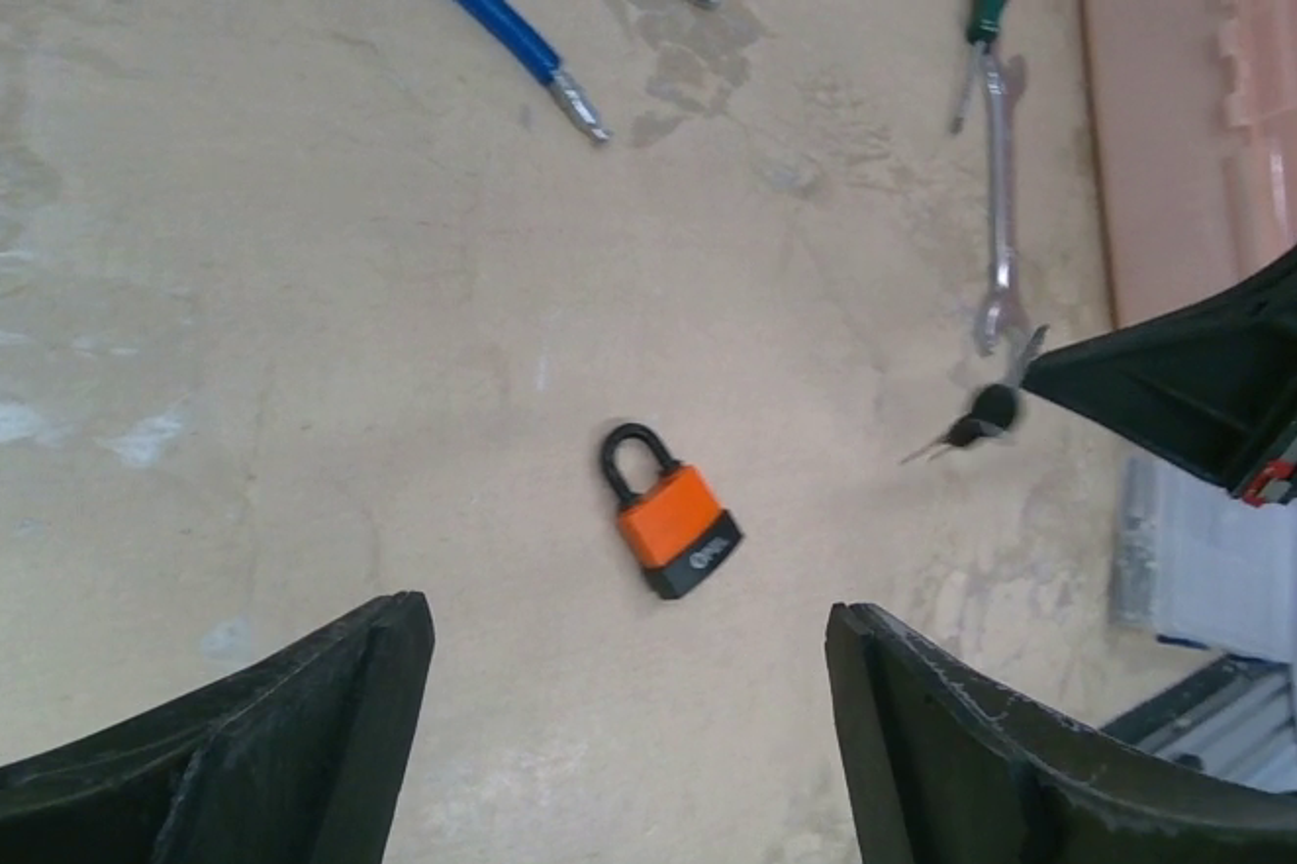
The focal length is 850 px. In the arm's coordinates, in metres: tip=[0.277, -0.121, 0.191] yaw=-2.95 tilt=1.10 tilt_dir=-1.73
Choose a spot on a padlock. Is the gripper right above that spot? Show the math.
Padlock: at (678, 528)
Where the gripper would land: (354, 607)
Error right in the image: about 0.126 m
Error up in the image: about 0.034 m
Image right, in the arm's axes = (cos(yaw), sin(yaw)) = (cos(-2.95), sin(-2.95)) = (-0.982, -0.190)
Image up, in the arm's axes = (-sin(yaw), cos(yaw)) = (0.190, -0.982)
Move = error right * image right + error up * image up = 0.126 * (-0.982, -0.190) + 0.034 * (0.190, -0.982) = (-0.117, -0.057) m
New position = tip + move = (0.277, -0.121) + (-0.117, -0.057) = (0.160, -0.178) m
Distance to move = sqrt((-0.117)^2 + (-0.057)^2) = 0.130 m
Lined up (within 0.02 m)? 0.130 >= 0.02, so no
